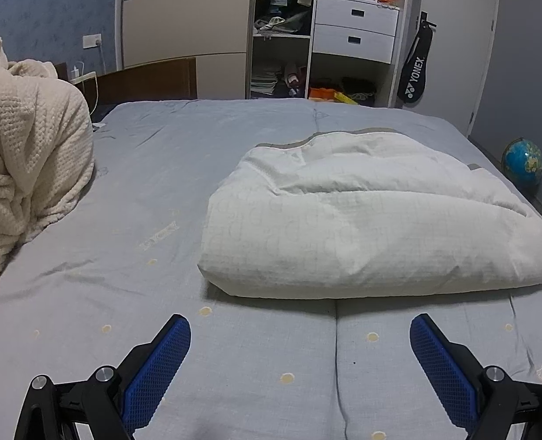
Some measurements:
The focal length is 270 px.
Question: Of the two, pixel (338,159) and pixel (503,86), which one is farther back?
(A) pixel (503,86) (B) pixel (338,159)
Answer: (A) pixel (503,86)

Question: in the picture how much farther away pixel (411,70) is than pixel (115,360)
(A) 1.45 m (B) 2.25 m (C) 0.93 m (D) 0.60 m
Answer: (A) 1.45 m

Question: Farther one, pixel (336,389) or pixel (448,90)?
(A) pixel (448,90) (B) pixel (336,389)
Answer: (A) pixel (448,90)

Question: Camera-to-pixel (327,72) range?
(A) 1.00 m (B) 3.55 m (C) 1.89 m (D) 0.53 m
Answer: (C) 1.89 m

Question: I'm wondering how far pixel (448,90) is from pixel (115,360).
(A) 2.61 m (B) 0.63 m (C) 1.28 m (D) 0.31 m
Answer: (A) 2.61 m

